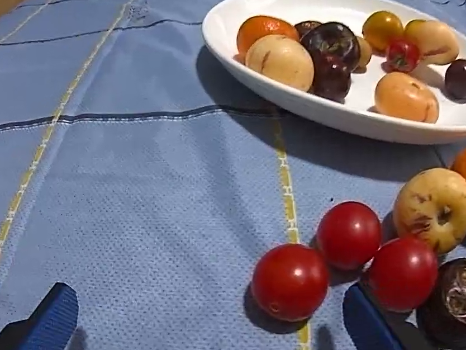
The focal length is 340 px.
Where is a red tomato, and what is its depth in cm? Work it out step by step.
Pixel: (290, 280)
Edges: (269, 313), (312, 249)
Size in the image = sqrt((312 - 269)^2 + (313 - 249)^2) = 77 px
Real size ≈ 2.9 cm
Distance from the camera = focal length * real size / size in the image = 340 * 2.9 / 77 = 12.8 cm
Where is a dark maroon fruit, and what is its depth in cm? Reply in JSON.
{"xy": [461, 78], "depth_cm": 20.2}
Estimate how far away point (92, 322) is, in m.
0.14
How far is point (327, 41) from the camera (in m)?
0.22
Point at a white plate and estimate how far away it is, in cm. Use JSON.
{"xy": [296, 5], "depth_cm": 31.1}
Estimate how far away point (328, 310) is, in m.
0.14
